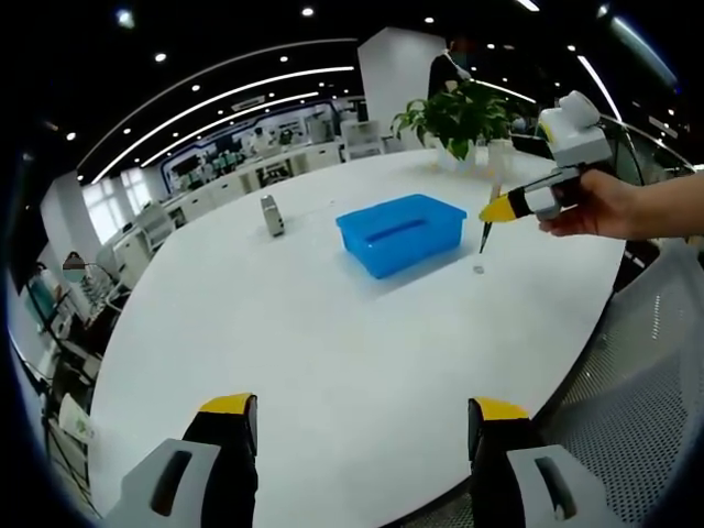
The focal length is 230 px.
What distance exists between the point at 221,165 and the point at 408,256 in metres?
5.597

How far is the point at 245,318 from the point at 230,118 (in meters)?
6.132

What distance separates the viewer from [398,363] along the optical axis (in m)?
0.208

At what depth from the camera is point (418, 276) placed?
300 mm

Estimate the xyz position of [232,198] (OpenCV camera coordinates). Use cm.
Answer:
(-149.7, -98.4, 217.7)

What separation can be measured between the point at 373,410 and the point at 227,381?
0.543 feet

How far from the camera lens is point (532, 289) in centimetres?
24.6

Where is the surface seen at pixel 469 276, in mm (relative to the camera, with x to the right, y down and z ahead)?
(136, -12, 284)

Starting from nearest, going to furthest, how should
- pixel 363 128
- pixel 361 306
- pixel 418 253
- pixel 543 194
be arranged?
pixel 543 194
pixel 361 306
pixel 418 253
pixel 363 128

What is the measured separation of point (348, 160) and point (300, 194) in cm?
218.4

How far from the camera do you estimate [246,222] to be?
0.592 metres

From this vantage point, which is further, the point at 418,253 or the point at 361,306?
the point at 418,253

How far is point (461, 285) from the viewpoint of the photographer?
0.275 m

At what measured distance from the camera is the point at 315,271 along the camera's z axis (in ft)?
1.132

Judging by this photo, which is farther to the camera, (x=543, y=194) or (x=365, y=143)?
(x=365, y=143)

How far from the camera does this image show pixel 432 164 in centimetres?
80.4

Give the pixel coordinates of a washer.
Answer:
(479, 267)

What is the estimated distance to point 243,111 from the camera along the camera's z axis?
3.781m

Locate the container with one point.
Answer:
(402, 231)
